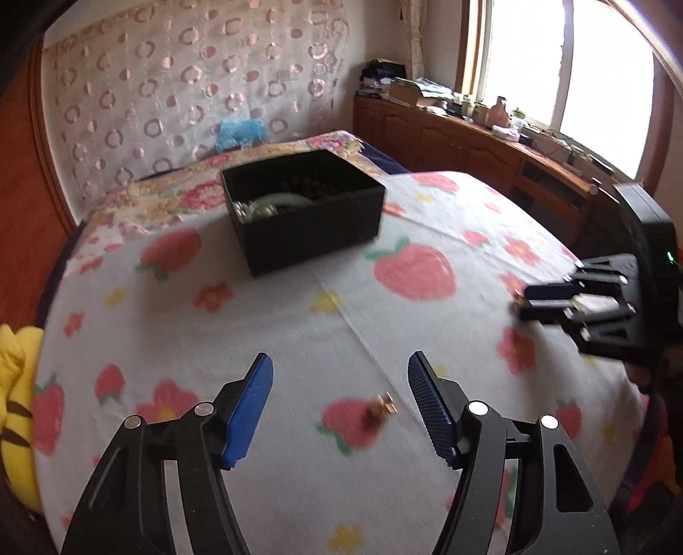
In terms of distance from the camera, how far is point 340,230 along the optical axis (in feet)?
0.724

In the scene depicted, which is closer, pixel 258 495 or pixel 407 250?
pixel 258 495

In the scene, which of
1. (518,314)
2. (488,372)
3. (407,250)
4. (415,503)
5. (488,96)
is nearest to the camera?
(415,503)

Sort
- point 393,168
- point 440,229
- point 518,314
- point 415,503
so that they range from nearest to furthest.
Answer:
1. point 415,503
2. point 518,314
3. point 440,229
4. point 393,168

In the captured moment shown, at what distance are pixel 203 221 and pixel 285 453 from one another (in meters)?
0.262

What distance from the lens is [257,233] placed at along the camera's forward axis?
0.594 ft

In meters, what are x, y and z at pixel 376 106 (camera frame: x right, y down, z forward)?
(0.269, -1.414, 1.650)

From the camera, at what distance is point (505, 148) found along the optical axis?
978mm

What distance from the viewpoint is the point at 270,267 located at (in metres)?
0.211

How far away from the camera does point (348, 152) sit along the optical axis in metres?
1.186

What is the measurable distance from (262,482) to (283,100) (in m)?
2.163

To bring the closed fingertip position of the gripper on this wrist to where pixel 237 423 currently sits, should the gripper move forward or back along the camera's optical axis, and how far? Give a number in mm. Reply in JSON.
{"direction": "back", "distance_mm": 59}

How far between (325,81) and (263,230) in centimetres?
210.4

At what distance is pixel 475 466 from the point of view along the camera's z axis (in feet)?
0.155

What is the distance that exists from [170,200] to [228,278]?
3.151ft

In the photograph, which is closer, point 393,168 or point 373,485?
point 373,485

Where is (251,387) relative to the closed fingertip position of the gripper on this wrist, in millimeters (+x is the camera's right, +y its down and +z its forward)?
(-33, 1, -43)

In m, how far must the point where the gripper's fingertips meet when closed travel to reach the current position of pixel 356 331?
0.054

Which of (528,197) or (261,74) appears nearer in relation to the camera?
(528,197)

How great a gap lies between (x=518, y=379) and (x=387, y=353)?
10.6 cm

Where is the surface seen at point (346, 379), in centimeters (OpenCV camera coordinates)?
(0.3, 5.6, 15.8)

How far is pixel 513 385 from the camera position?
0.153 m

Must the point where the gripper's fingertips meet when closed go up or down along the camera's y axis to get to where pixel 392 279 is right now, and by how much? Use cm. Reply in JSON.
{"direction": "up", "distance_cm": 4.4}

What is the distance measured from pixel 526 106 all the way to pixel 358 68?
1.353 metres

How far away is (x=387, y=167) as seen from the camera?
1.081 metres

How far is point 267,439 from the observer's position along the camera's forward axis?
128 millimetres

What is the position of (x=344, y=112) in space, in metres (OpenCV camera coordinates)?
(0.025, -1.507, 1.859)
